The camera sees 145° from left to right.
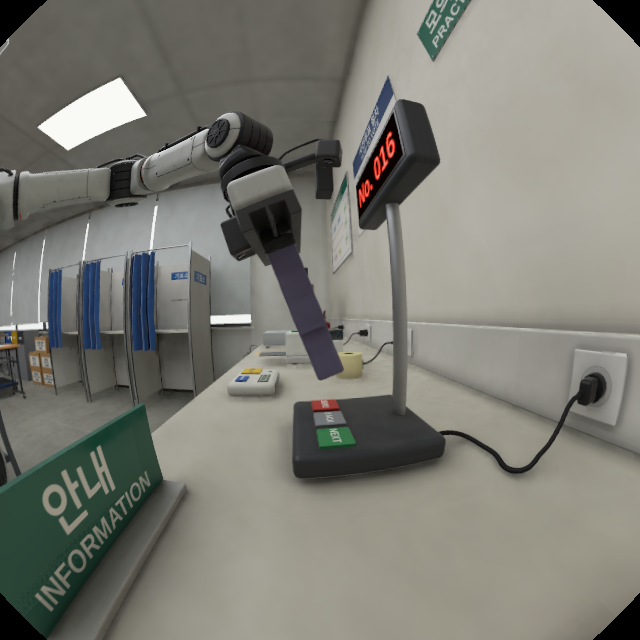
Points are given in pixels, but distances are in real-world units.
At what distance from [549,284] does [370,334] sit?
3.036 ft

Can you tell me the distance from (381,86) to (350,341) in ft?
4.643

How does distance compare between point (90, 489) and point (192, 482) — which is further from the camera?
point (192, 482)

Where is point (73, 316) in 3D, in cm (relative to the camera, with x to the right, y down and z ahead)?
(-366.4, -5.2, 249.4)

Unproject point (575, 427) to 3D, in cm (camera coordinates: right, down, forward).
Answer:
(33.7, 14.2, 18.9)

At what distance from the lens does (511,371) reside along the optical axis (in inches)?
13.22

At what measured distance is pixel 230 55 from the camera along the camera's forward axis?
40.81 inches

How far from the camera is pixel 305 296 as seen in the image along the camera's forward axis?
0.210 metres

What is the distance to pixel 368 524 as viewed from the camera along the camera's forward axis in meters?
0.147

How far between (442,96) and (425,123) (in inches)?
21.34

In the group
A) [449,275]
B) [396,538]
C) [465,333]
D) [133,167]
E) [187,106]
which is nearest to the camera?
[396,538]

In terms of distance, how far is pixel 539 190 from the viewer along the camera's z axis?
0.268 meters

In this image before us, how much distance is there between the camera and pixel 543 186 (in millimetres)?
257

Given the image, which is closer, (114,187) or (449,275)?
(114,187)

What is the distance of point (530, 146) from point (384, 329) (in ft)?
2.727

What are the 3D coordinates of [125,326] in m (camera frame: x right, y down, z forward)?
(-2.043, 0.068, 2.115)

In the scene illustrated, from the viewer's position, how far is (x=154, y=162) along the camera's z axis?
0.892ft

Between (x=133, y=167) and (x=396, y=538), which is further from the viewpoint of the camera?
(x=133, y=167)

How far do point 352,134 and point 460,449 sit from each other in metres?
1.884

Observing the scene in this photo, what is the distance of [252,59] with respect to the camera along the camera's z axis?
3.676 feet

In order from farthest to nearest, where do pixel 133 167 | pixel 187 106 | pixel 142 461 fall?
pixel 187 106 → pixel 133 167 → pixel 142 461

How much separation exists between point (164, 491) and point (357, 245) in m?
1.592

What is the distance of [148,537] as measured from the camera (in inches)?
3.98
